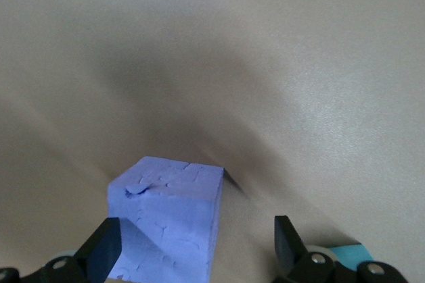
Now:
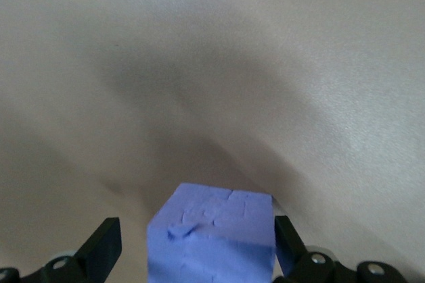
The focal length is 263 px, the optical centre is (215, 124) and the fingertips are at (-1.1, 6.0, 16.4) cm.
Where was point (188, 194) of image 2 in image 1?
[149, 164]
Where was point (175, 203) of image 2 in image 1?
[136, 170]
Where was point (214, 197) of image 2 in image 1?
[172, 167]
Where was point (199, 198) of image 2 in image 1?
[158, 167]
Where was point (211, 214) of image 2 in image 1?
[166, 179]
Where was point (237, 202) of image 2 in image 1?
[192, 171]
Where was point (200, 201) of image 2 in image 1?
[159, 169]
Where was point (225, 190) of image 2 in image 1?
[183, 163]
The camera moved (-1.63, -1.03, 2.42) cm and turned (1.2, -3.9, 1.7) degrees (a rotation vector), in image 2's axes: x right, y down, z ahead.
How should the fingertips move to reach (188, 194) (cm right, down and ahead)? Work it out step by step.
In image 1: (149, 164)
Lens distortion: small
With the camera's turn undone = (149, 164) rotated by (-1.2, 3.9, -1.7) degrees = (169, 171)
Disparity in y = 171 - 194 = -23 px
Pixels from centre = 171 - 124 = 47 px
Depth = (focal length * move down - pixels from centre * move ahead) / disparity = (263 * (-1.03) - 47 * 2.42) / (-23) = (-270.89 - 113.74) / (-23) = -384.63 / (-23) = 16.7 cm
Right of the camera = (x - centre x) * depth / focal length = (188 - 215) * 16.7 / 263 = -1.7 cm
Down from the camera = (y - centre y) * depth / focal length = (194 - 124) * 16.7 / 263 = 4.4 cm
From the fingertips = (right, down, depth) - fingertips = (-1.7, 4.4, 16.7) - (-1.1, 6.0, 16.4) = (-0.6, -1.6, 0.3) cm
Between the fingers? maybe
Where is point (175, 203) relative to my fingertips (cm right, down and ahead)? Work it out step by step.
In image 1: (136, 170)
Lens distortion: small
With the camera's turn undone = (136, 170) rotated by (-1.2, 3.9, -1.7) degrees = (156, 177)
Disparity in y = 177 - 203 = -26 px
Pixels from centre = 177 - 124 = 53 px
Depth = (focal length * move down - pixels from centre * move ahead) / disparity = (263 * (-1.03) - 53 * 2.42) / (-26) = (-270.89 - 128.26) / (-26) = -399.15 / (-26) = 15.4 cm
Right of the camera = (x - centre x) * depth / focal length = (175 - 215) * 15.4 / 263 = -2.3 cm
Down from the camera = (y - centre y) * depth / focal length = (203 - 124) * 15.4 / 263 = 4.6 cm
From the fingertips = (right, down, depth) - fingertips = (-2.3, 4.6, 15.4) - (-1.1, 6.0, 16.4) = (-1.2, -1.4, -1.0) cm
Between the fingers? maybe
